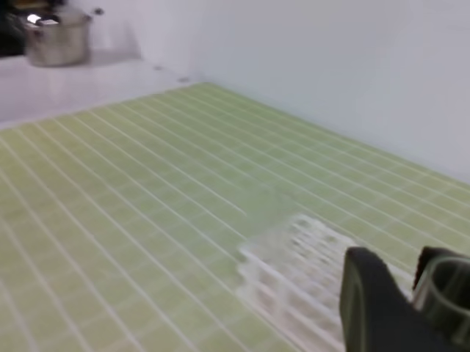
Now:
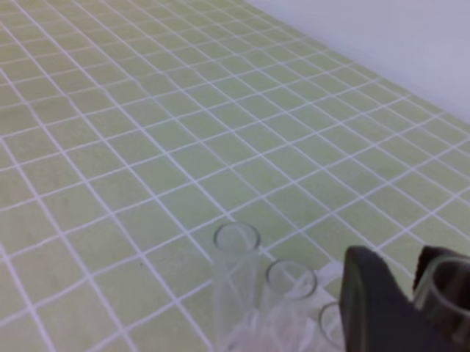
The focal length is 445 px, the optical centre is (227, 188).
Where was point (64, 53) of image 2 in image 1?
[136, 141]
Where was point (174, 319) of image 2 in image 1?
[227, 260]
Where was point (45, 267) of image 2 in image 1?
[157, 244]
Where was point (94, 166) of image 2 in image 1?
[170, 199]
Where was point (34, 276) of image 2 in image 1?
[153, 248]
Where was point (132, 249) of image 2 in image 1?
[199, 234]
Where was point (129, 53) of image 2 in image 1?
[175, 137]
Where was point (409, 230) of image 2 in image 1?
[353, 215]
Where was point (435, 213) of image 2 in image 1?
[370, 206]
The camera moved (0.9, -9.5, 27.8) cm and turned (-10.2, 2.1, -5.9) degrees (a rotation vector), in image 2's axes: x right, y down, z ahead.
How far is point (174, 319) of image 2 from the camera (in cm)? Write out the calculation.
Same point in image 1: (227, 260)
Lens distortion: small
Corrected for the turn = (227, 260) rotated by (10.2, -2.1, 5.9) degrees = (208, 179)
Shift in y = 179 - 319 = -140 px
Pixels from centre = 179 - 188 = -9 px
Depth = (focal length * move down - pixels from centre * move ahead) / shift = (445 * (-9.5) - (-9) * 27.8) / (-140) = (-4227.5 - (-250.2)) / (-140) = -3977.3 / (-140) = 28.4 cm
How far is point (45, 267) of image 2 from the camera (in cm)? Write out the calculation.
Same point in image 1: (157, 244)
Lens distortion: small
Corrected for the turn = (157, 244) rotated by (10.2, -2.1, 5.9) degrees = (139, 156)
Shift in y = 156 - 267 = -111 px
Pixels from centre = 156 - 188 = -32 px
Depth = (focal length * move down - pixels from centre * move ahead) / shift = (445 * (-9.5) - (-32) * 27.8) / (-111) = (-4227.5 - (-889.6)) / (-111) = -3337.9 / (-111) = 30.1 cm
